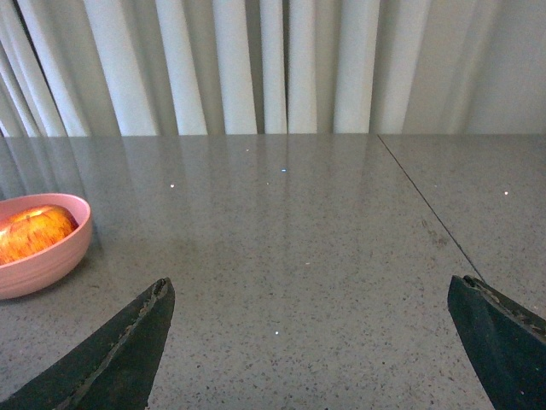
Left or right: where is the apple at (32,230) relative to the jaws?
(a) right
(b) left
(b) left
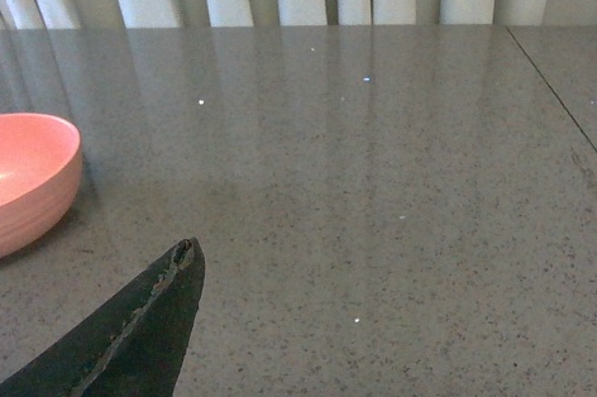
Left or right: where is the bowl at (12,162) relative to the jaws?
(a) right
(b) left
(b) left
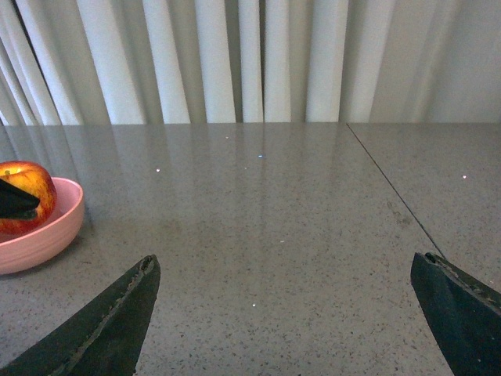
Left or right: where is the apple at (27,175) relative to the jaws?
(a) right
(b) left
(b) left
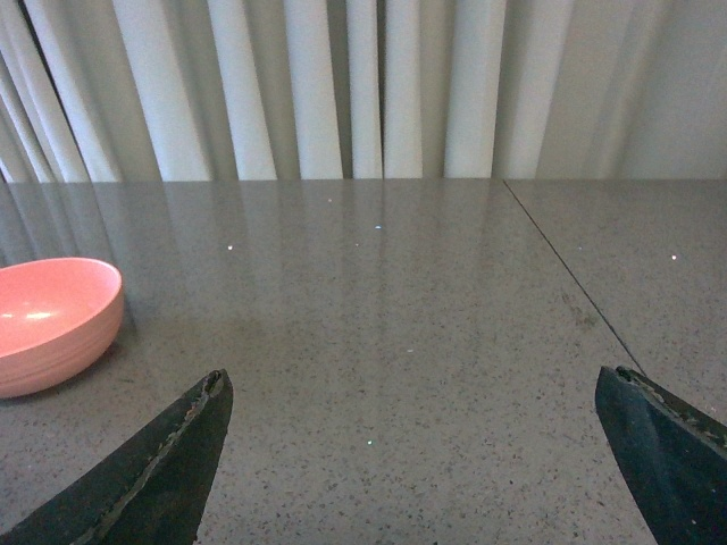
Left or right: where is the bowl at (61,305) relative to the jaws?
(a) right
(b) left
(b) left
